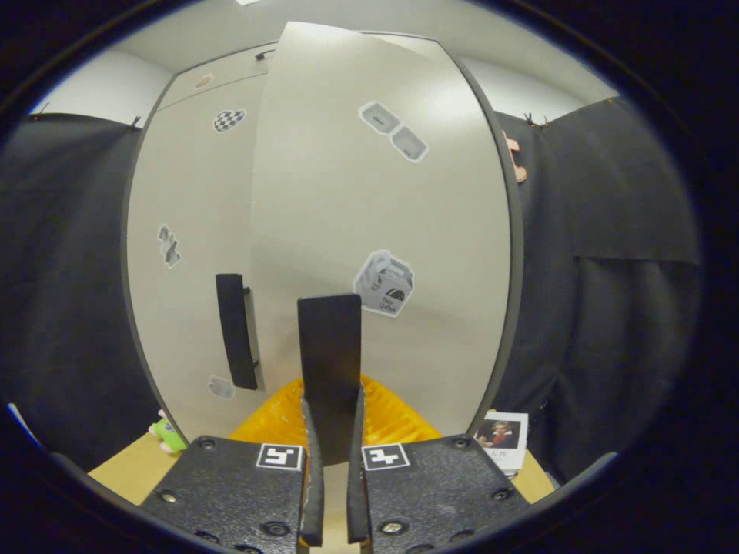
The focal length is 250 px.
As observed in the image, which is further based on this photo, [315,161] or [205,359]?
[205,359]

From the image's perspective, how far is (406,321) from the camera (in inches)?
8.00

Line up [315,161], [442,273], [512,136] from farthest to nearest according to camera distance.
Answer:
[512,136] > [442,273] > [315,161]

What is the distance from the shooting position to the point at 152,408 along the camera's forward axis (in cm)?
55.9

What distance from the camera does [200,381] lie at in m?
0.249

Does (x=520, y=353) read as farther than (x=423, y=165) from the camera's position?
Yes

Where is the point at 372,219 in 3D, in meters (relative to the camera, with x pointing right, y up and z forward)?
(0.004, 0.050, 0.186)

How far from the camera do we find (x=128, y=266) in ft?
0.808

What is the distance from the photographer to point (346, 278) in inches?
7.10

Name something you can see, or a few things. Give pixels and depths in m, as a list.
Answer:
- small photo card (502,440): 0.423 m

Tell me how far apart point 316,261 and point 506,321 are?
0.203 metres

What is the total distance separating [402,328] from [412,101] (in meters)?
0.247

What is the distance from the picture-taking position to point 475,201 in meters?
0.211

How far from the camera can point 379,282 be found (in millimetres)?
191

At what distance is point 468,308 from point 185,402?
1.387ft

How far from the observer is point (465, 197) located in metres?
0.209

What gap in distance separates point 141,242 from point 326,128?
0.330 metres

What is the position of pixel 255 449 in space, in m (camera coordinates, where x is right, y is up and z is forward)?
(-0.034, -0.064, 0.055)
